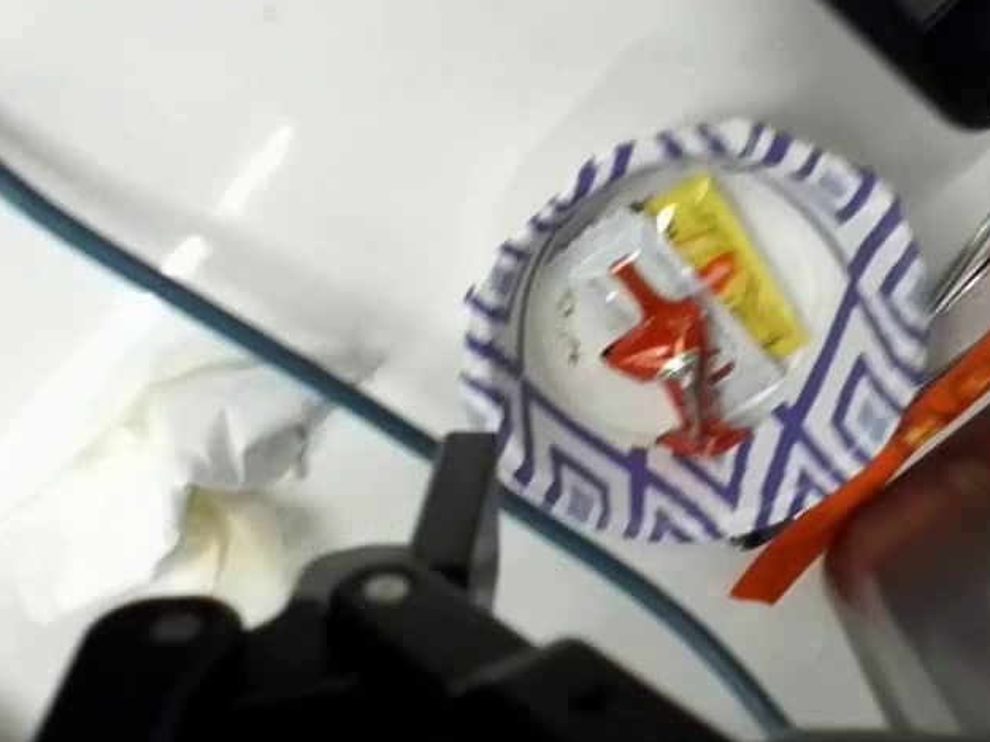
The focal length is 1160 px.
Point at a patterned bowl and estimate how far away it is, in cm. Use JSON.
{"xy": [625, 492], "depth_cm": 40.0}
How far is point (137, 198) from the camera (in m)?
0.357
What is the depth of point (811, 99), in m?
0.373
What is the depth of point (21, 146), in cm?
34.5
